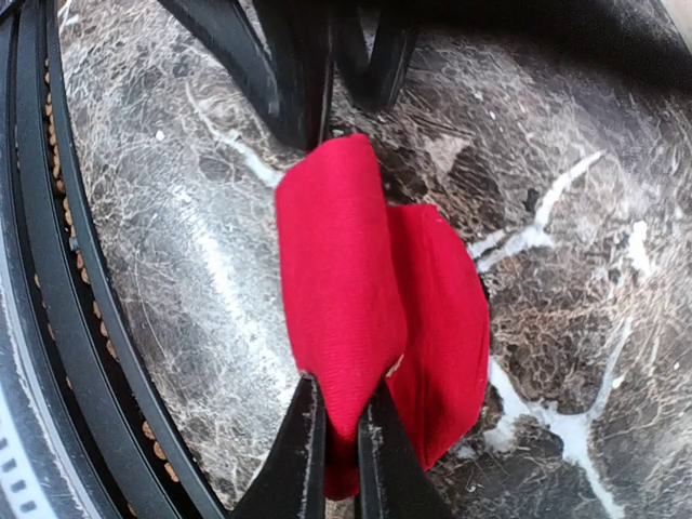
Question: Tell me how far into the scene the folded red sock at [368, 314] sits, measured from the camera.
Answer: 3.0 inches

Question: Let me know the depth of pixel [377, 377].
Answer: 2.9 inches

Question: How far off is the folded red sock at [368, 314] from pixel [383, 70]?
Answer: 2.9 inches

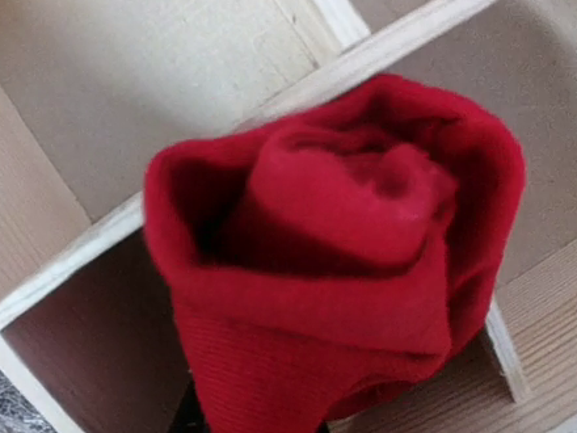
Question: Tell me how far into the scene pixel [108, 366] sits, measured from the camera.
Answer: 3.3 inches

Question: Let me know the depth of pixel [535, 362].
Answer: 3.5 inches

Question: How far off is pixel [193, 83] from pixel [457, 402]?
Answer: 3.8 inches

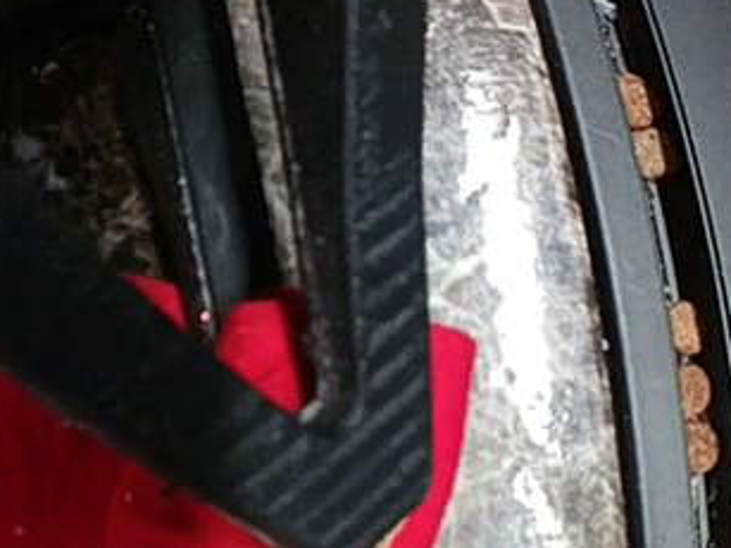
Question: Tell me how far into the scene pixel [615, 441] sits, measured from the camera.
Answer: 4.3 inches

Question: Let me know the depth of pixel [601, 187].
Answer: 4.6 inches

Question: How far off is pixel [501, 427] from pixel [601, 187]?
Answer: 1.5 inches

